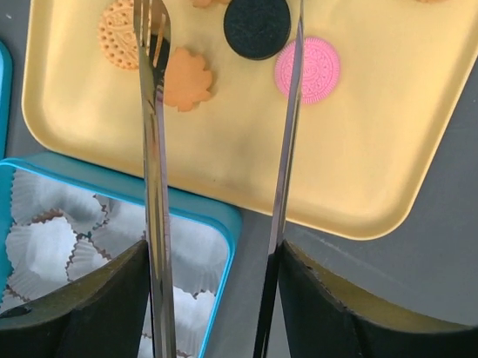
Which direction of camera yaw, right or left, would take the pink cookie at column 322, row 68 farther from the middle of the image?
Left
In an unaltered print of this photo, which half, left or right, should you tell a friend to check for the pink cookie at column 322, row 68?
Right
In a mirror-image copy of the picture, is the flower-shaped orange cookie at column 189, row 81 farther right than the round dotted orange cookie at column 117, row 36?
No
Is a rightward move in the image the correct choice for getting from the round dotted orange cookie at column 117, row 36 to the black cookie at column 256, row 22?
Yes
